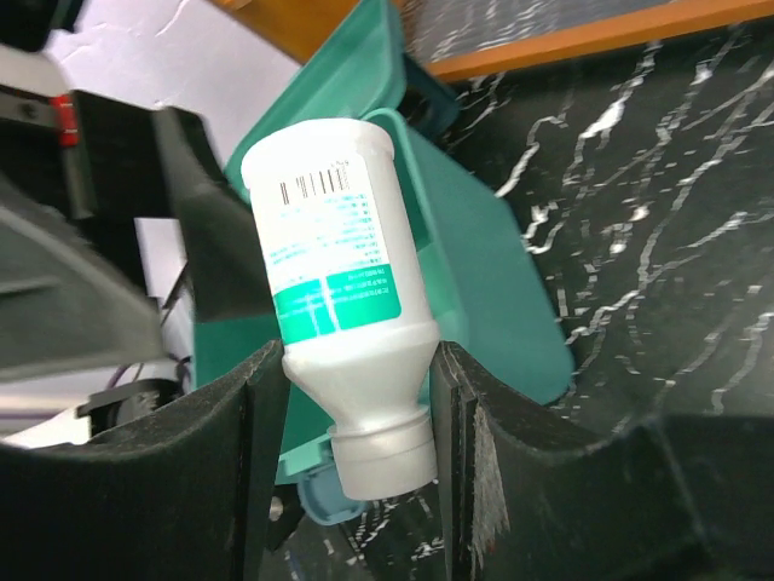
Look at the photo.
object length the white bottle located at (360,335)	10 centimeters
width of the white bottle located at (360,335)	4 centimeters
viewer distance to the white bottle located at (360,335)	12 centimeters
